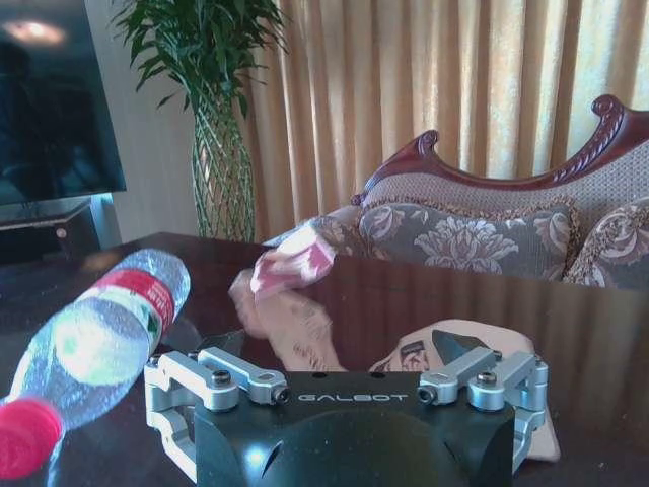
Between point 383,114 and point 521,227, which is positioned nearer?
point 521,227

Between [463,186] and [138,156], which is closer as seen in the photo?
[463,186]

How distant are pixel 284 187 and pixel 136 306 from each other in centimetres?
242.5

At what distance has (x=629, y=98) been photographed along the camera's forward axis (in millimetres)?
1610

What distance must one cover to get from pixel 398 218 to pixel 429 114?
2.984 ft

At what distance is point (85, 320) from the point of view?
0.754 ft

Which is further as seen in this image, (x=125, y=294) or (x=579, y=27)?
(x=579, y=27)

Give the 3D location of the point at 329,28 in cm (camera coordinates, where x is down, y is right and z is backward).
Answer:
(-119.7, 4.6, -217.6)

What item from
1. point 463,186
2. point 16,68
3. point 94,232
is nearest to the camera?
point 463,186

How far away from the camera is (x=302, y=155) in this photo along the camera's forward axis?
2498 mm

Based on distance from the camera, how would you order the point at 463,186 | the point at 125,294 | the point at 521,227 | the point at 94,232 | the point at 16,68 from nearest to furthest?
the point at 125,294, the point at 521,227, the point at 463,186, the point at 16,68, the point at 94,232

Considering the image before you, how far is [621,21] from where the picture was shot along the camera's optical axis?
1544mm

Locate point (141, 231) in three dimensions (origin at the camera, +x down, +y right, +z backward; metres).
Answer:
(-0.090, -1.127, -2.489)

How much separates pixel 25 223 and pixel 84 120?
1.915 ft

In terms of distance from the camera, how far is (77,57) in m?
1.918

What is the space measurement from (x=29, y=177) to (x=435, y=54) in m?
2.072

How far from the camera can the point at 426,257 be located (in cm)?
132.1

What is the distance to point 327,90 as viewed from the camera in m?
2.297

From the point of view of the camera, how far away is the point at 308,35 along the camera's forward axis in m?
2.238

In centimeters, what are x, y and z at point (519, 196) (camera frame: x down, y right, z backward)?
(-17.3, 69.1, -137.4)

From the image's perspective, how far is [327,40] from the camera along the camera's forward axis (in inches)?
86.58

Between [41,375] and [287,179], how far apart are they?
2470 millimetres

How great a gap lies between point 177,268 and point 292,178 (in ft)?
7.425
